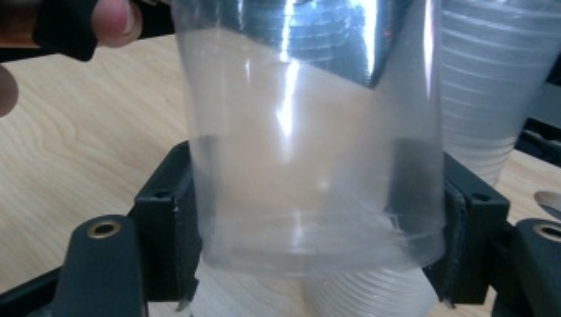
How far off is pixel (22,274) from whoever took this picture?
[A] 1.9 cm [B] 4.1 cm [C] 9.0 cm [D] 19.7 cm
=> D
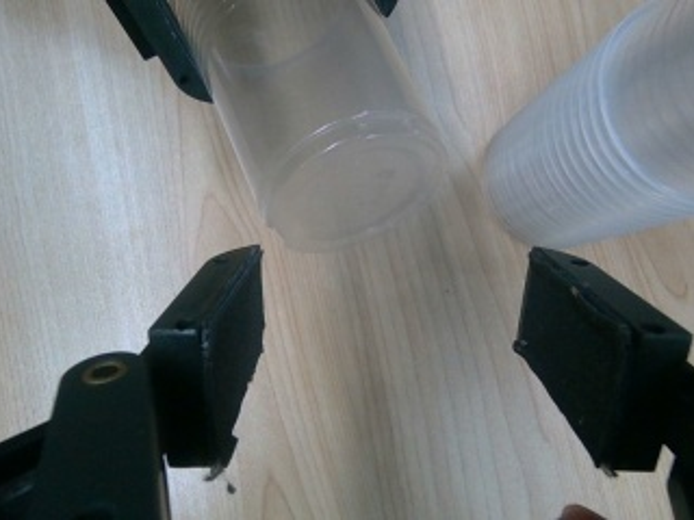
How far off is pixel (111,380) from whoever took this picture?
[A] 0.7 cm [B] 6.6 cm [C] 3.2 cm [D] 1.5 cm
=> B
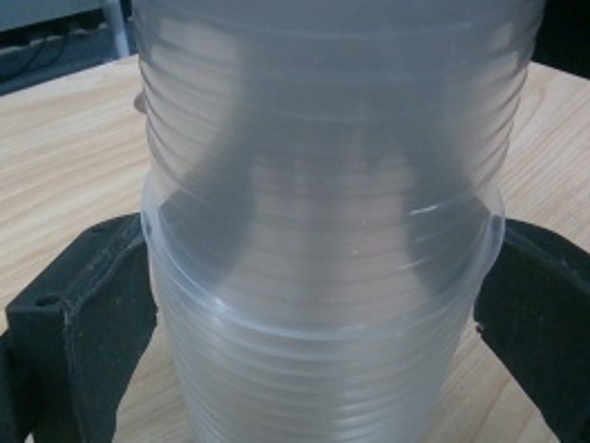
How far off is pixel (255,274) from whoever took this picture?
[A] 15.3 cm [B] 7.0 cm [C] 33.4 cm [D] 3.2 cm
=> B
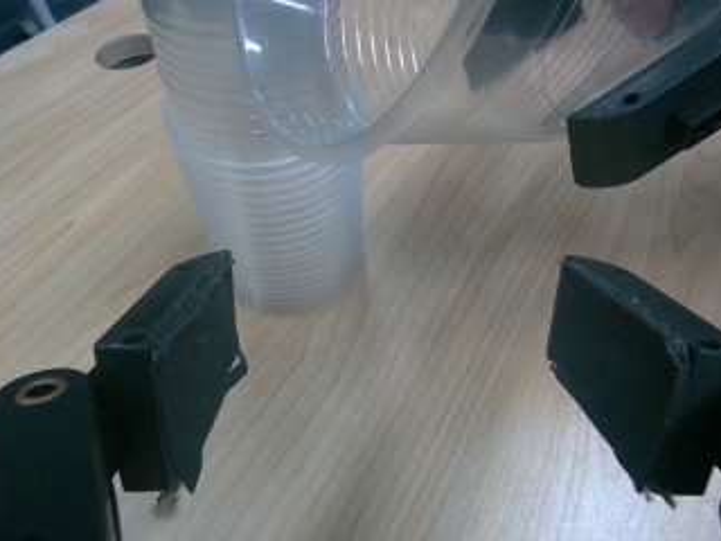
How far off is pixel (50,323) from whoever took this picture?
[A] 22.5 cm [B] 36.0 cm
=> A
